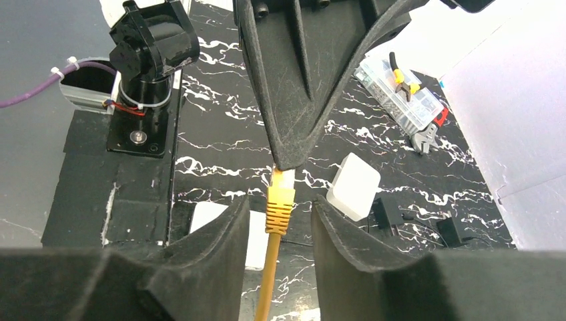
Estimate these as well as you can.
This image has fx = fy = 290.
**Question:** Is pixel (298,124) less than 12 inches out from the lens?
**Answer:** yes

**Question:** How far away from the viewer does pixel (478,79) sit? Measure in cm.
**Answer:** 75.6

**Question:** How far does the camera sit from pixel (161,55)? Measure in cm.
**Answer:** 31.3

